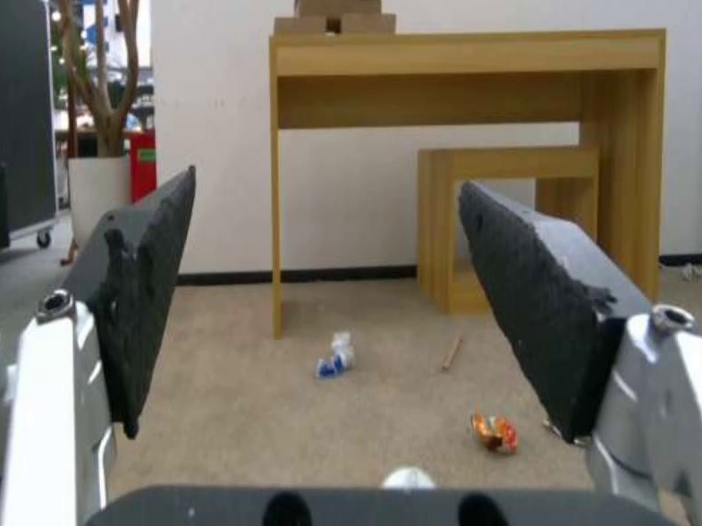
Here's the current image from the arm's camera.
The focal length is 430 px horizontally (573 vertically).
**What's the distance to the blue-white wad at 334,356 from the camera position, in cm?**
122.9 cm

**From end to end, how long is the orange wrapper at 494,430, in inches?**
3.6 in

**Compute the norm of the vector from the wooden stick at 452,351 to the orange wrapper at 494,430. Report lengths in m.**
0.421 m

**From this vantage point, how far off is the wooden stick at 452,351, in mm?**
1308 mm

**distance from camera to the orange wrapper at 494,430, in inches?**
35.1 in

